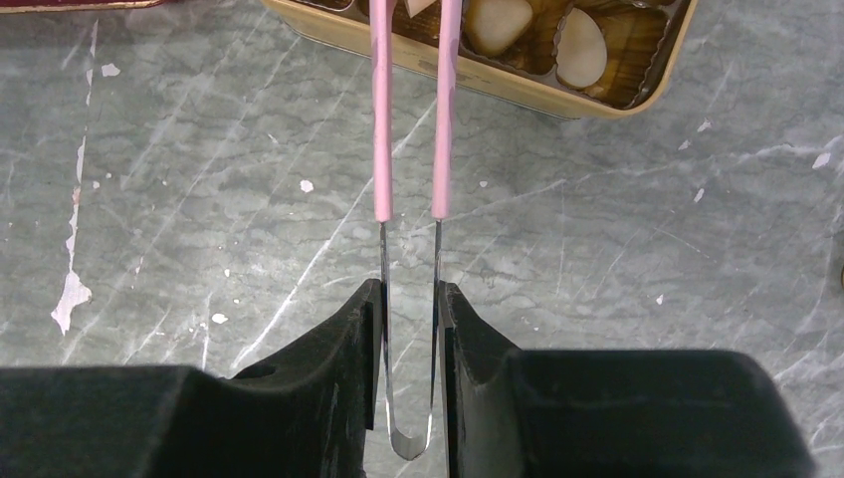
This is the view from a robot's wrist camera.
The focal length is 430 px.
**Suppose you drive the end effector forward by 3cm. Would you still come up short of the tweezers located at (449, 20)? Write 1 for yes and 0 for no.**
1

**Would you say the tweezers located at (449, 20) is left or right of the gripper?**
right

